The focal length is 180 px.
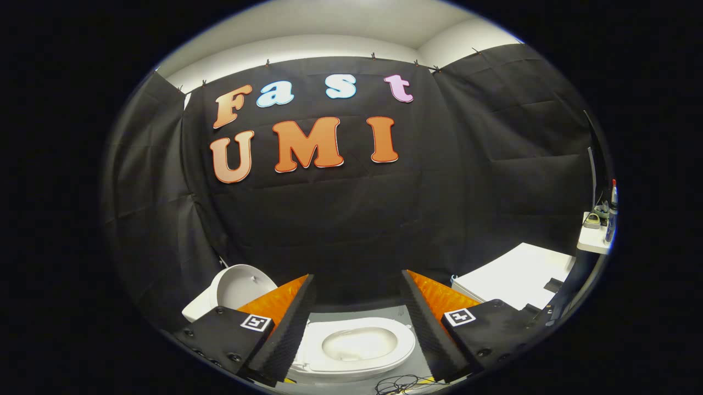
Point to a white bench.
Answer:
[516, 274]

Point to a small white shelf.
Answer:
[593, 242]

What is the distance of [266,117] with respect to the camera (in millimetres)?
892

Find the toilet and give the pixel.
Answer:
(356,351)

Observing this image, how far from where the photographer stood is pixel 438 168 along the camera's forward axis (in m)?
1.095

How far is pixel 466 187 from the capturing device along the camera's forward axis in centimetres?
112.1

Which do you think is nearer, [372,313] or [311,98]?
[311,98]

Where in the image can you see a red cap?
(614, 183)

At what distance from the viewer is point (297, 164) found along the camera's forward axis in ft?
3.091

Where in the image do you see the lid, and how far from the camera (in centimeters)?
(241, 285), 41.4 centimeters

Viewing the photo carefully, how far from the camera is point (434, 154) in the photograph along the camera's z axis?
1093 mm

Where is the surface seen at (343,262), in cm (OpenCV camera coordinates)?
(-7.9, 41.3, 107.0)

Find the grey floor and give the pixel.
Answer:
(420,365)

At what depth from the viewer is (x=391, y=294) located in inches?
45.69

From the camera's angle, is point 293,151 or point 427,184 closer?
point 293,151

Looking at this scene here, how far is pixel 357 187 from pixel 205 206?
1038 millimetres

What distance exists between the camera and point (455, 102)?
3.443ft

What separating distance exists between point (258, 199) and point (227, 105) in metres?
0.864

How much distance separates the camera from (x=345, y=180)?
99.8 centimetres

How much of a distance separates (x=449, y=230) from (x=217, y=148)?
5.516ft

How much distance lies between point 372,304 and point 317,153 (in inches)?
49.74

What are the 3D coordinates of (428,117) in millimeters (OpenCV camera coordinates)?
(528, -738, 1096)
